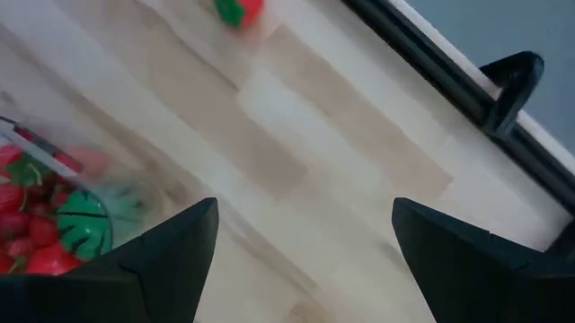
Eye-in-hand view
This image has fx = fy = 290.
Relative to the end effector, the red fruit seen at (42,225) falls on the left.
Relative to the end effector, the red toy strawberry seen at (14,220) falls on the left.
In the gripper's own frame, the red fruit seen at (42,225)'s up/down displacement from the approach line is 3 inches down.
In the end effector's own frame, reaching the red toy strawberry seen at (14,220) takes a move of 9 inches left, 3 inches down and 4 inches forward.
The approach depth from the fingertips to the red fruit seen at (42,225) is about 4 inches.
